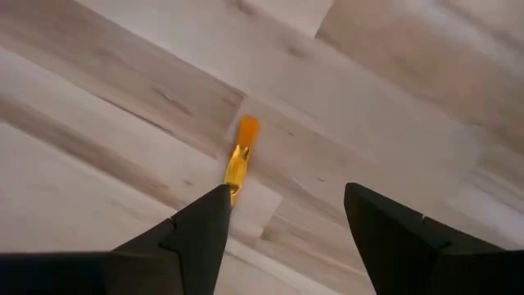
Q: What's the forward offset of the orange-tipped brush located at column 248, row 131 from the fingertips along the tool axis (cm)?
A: 5.6 centimetres
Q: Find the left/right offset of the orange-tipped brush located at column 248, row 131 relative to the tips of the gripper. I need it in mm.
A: left by 22 millimetres
